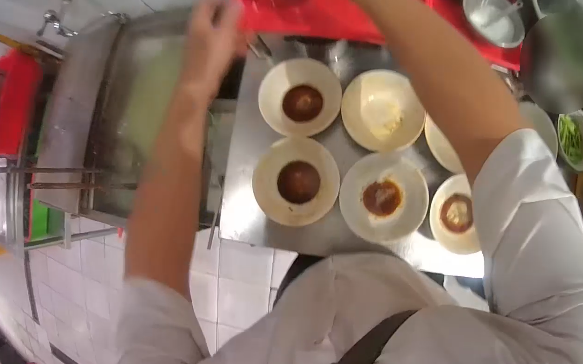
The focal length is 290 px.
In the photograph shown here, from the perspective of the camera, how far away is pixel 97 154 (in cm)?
65.9

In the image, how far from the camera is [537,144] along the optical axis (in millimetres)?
177

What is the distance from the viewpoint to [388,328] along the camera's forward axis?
0.714 ft

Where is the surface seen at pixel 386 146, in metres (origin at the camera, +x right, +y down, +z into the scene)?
(0.177, -0.069, 0.517)

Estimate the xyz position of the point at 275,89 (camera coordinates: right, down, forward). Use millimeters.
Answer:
(-33, -180, 538)

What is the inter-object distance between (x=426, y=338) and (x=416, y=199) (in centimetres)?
34.5

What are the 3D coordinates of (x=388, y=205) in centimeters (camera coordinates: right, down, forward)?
(18.2, 4.2, 51.4)

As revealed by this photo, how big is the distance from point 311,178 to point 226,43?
0.32 m

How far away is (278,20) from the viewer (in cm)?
48.0

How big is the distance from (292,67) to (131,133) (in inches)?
17.25

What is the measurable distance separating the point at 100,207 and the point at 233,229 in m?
0.44

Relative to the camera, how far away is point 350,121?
502 millimetres

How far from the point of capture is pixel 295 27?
48.9cm

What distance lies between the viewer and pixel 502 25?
336 mm

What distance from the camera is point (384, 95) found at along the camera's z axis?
52.6 centimetres

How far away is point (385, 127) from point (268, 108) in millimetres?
227

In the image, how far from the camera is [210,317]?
1.49 m
